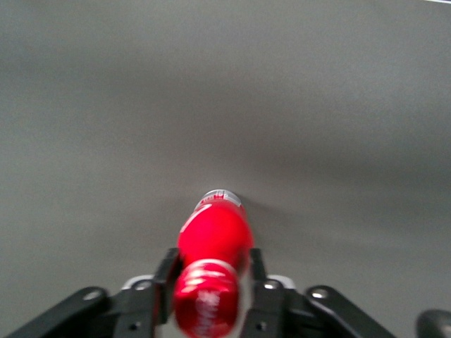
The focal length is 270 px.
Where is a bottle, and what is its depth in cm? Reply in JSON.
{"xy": [215, 239], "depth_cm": 14.6}
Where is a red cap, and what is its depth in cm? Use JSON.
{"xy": [206, 291], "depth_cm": 11.2}
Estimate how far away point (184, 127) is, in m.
0.291
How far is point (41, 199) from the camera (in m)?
0.289
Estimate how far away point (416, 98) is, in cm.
29.6
